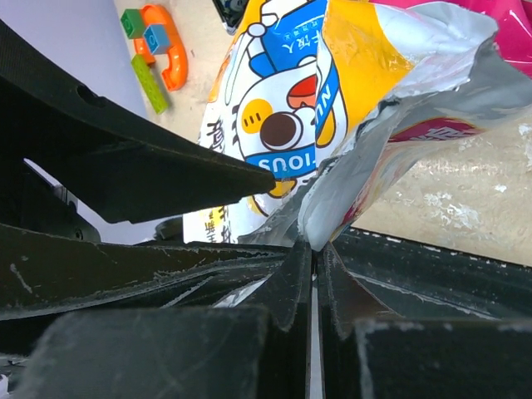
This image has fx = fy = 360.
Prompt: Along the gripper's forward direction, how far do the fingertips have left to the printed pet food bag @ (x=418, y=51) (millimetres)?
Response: 23 millimetres.

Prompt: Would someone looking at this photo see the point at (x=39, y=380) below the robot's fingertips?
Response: Yes.

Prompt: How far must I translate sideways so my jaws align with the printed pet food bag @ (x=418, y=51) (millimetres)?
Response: Right 32 millimetres.

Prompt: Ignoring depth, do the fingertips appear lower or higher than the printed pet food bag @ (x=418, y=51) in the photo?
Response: Lower.

